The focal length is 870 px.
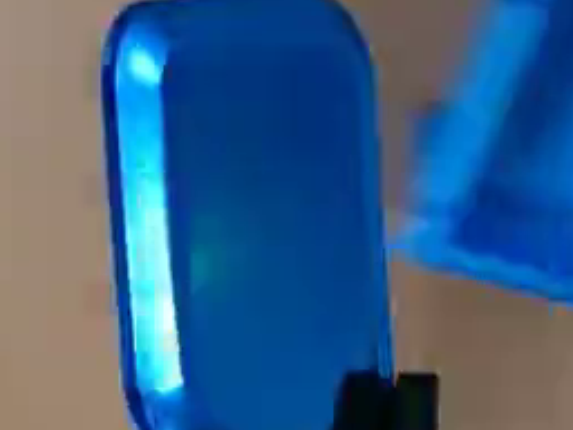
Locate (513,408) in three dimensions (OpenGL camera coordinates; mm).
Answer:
(123, -105, -472)

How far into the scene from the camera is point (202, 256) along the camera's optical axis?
0.183 m

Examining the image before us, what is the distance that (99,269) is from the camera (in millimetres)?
462

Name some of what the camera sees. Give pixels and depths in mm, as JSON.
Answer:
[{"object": "small blue tray", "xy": [251, 227], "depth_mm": 177}]

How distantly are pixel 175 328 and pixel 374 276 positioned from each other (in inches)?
1.73

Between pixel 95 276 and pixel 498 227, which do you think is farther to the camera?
pixel 95 276

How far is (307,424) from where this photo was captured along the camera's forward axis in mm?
181

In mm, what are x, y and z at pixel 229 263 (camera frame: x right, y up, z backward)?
(-11, -9, -181)

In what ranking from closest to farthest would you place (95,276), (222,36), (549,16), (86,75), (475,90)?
1. (222,36)
2. (475,90)
3. (549,16)
4. (86,75)
5. (95,276)

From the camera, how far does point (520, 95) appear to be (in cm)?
37.5

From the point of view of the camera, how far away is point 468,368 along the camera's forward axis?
0.463m

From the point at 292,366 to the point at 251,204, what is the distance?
0.109 ft

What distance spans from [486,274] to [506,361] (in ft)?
0.324

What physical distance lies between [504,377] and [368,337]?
12.29 inches

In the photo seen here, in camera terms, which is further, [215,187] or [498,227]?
[498,227]

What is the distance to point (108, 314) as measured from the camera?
476 millimetres

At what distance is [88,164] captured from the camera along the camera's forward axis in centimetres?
43.1

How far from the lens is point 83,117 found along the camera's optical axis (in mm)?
418
